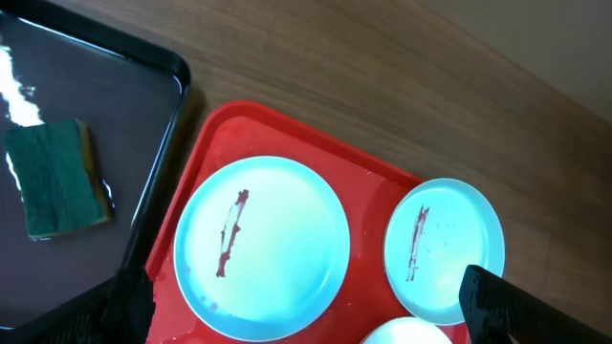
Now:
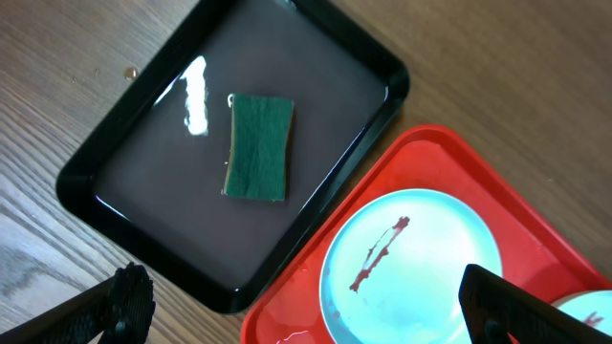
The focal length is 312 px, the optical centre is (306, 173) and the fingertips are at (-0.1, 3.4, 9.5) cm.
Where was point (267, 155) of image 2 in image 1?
[67, 180]
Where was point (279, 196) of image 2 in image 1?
[97, 215]
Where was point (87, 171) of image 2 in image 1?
out of view
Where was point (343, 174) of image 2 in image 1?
[161, 170]
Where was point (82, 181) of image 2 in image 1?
out of view
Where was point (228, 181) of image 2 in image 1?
[27, 221]
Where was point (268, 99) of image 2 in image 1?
[46, 125]
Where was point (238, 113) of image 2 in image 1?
[12, 149]
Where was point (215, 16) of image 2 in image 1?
out of view
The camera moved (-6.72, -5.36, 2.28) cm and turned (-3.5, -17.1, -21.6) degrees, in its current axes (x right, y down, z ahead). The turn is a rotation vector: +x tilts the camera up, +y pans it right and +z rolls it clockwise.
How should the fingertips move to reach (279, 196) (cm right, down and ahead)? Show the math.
In image 1: (97, 215)
Lens distortion: small
Corrected for the turn = (97, 215) rotated by (3.5, 17.1, 21.6) degrees = (213, 139)
Shift in x = 213 - 279 = -66 px
Pixels from centre = 213 - 306 = -93 px
Depth = (focal length * move right - pixels from centre * move ahead) / shift = (312 * (-6.72) - (-93) * 2.28) / (-66) = (-2096.64 - (-212.04)) / (-66) = -1884.6 / (-66) = 28.6 cm
Right of the camera = (x - centre x) * depth / focal length = (279 - 306) * 28.6 / 312 = -2.5 cm
Down from the camera = (y - centre y) * depth / focal length = (196 - 173) * 28.6 / 312 = 2.1 cm
Offset = (right, down, depth) - fingertips = (-2.5, 2.1, 28.6) - (-0.1, 3.4, 9.5) = (-2.4, -1.3, 19.1) cm
Between the fingers? no
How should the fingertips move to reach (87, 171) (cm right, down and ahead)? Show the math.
In image 1: out of view, so can't triangulate
Depth by eye: about 26.6 cm
Right of the camera: about -18.9 cm
Down from the camera: about -0.1 cm
Offset = (right, down, depth) - fingertips = (-18.9, -0.1, 26.6) - (-0.1, 3.4, 9.5) = (-18.8, -3.5, 17.1) cm
Between the fingers? no
